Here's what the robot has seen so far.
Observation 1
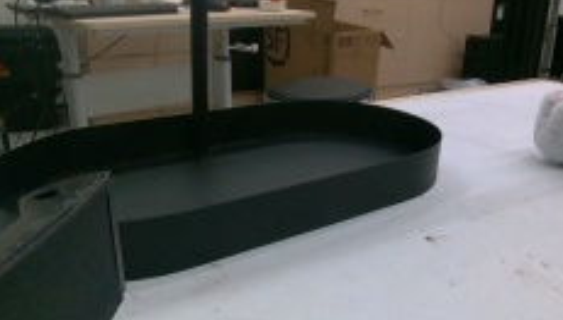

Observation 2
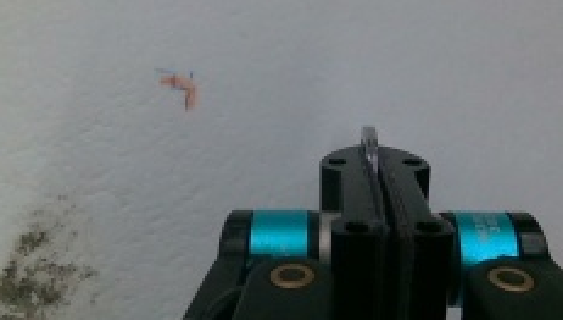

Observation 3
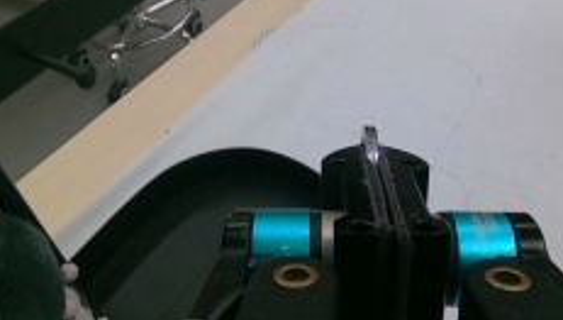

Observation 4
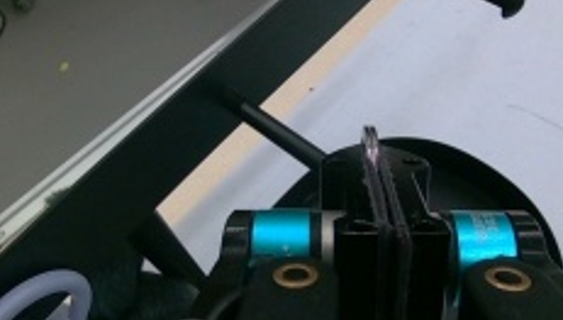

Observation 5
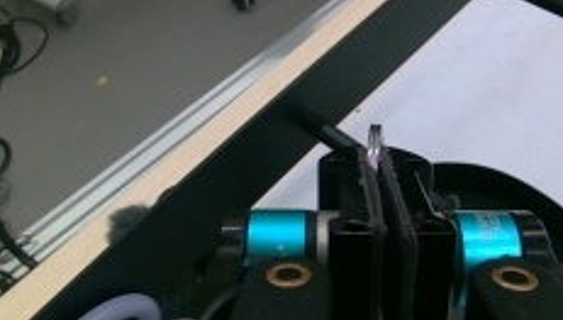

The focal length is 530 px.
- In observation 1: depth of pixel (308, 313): 219 mm
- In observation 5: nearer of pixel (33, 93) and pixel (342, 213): pixel (342, 213)
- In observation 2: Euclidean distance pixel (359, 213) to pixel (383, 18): 72 mm
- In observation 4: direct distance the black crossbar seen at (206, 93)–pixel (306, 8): 35 mm
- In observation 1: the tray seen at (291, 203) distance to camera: 274 mm
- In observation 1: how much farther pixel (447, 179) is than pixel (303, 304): 139 mm
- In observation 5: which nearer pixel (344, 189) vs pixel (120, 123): pixel (344, 189)
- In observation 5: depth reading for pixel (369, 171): 97 mm
